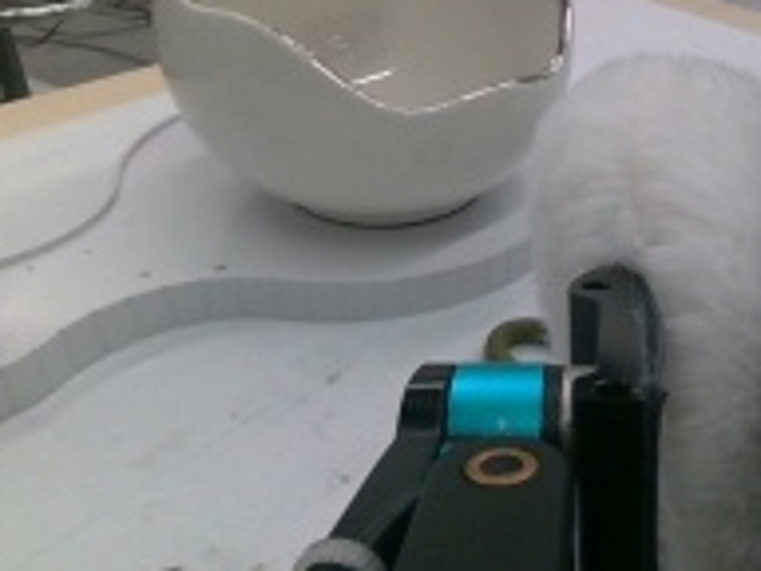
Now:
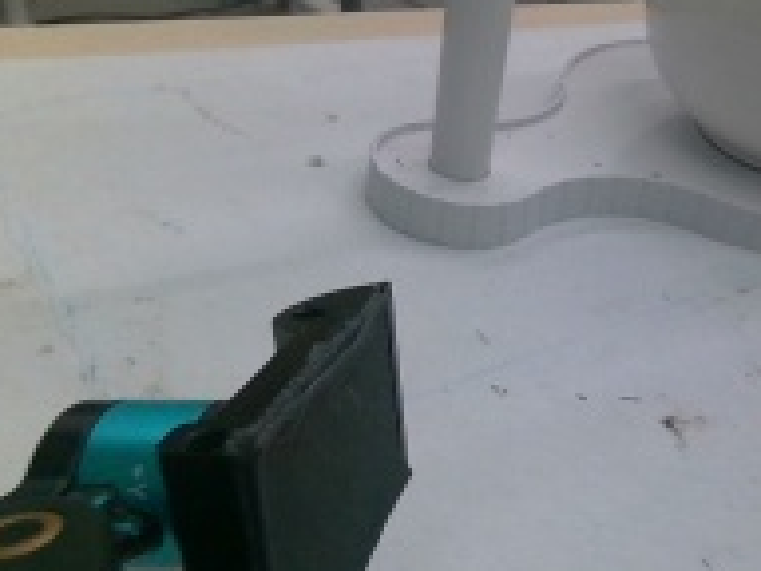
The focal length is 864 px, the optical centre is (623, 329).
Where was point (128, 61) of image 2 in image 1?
out of view
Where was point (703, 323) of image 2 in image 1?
[279, 435]
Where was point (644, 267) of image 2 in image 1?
[211, 384]
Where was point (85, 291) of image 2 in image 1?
out of view
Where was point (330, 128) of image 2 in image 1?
out of view
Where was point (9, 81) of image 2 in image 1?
out of view
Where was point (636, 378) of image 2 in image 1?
[180, 540]
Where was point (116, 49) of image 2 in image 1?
out of view
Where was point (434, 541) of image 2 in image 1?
out of view
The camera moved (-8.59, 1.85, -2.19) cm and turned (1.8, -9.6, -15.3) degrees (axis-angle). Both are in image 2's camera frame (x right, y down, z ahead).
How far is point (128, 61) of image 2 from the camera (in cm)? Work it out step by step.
In image 1: out of view, so can't triangulate
Estimated depth ≈ 32.2 cm
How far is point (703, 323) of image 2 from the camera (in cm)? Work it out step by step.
In image 1: (279, 435)
Lens distortion: small
With the camera's turn undone = (279, 435) rotated by (-1.8, 9.6, 15.3) degrees = (417, 385)
Shift in x = 417 - 703 = -286 px
Pixels from centre = 417 - 623 = -206 px
Depth = (focal length * move right - pixels from centre * move ahead) / shift = (864 * (-8.59) - (-206) * (-2.19)) / (-286) = (-7421.76 - 451.14) / (-286) = -7872.9 / (-286) = 27.5 cm
